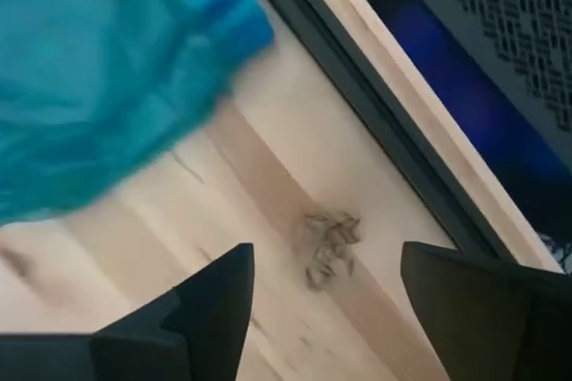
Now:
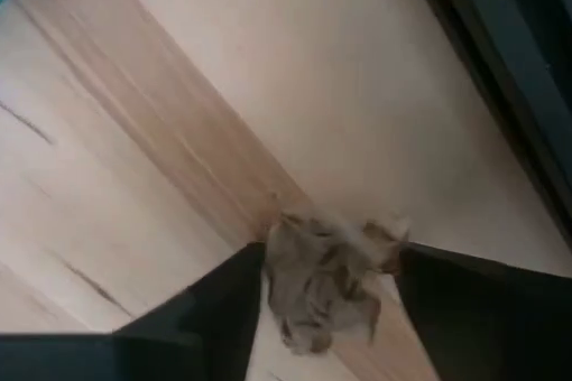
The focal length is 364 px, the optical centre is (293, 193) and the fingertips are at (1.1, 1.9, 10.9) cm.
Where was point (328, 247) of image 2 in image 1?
[329, 233]
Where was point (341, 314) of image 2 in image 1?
[336, 266]
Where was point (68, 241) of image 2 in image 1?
[201, 235]
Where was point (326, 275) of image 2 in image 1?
[327, 246]
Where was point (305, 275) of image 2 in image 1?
[316, 246]
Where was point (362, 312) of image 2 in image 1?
[346, 265]
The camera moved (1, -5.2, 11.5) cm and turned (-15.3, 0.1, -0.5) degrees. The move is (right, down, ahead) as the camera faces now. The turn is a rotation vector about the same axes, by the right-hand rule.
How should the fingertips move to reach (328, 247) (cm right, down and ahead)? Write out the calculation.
Same point in image 1: (329, 233)
Lens distortion: small
Corrected for the turn = (329, 233) rotated by (15.3, -0.1, 0.5) degrees = (329, 135)
Disparity in y = 135 - 247 = -112 px
Pixels from centre = 135 - 193 = -58 px
Depth = (focal length * move down - pixels from centre * move ahead) / disparity = (364 * (-5.2) - (-58) * 11.5) / (-112) = (-1892.8 - (-667)) / (-112) = -1225.8 / (-112) = 10.9 cm
Right of the camera = (x - centre x) * depth / focal length = (328 - 293) * 10.9 / 364 = 1.0 cm
Down from the camera = (y - centre y) * depth / focal length = (247 - 193) * 10.9 / 364 = 1.6 cm
Offset = (right, down, depth) - fingertips = (1.0, 1.6, 10.9) - (1.1, 1.9, 10.9) = (-0.1, -0.3, 0.0) cm
Would closing now pinch that exact spot? yes
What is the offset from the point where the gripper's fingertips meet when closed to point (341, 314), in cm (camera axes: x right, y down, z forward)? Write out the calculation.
Same point in image 1: (336, 266)
Lens distortion: small
Corrected for the turn = (336, 266) rotated by (15.3, -0.1, 0.5) degrees = (334, 168)
Disparity in y = 168 - 314 = -146 px
Pixels from centre = 168 - 193 = -25 px
Depth = (focal length * move down - pixels from centre * move ahead) / disparity = (364 * (-5.2) - (-25) * 11.5) / (-146) = (-1892.8 - (-287.5)) / (-146) = -1605.3 / (-146) = 11.0 cm
Right of the camera = (x - centre x) * depth / focal length = (341 - 293) * 11.0 / 364 = 1.5 cm
Down from the camera = (y - centre y) * depth / focal length = (314 - 193) * 11.0 / 364 = 3.7 cm
Offset = (right, down, depth) - fingertips = (1.5, 3.7, 11.0) - (1.1, 1.9, 10.9) = (0.4, 1.8, 0.1) cm
Would closing now pinch that exact spot? maybe
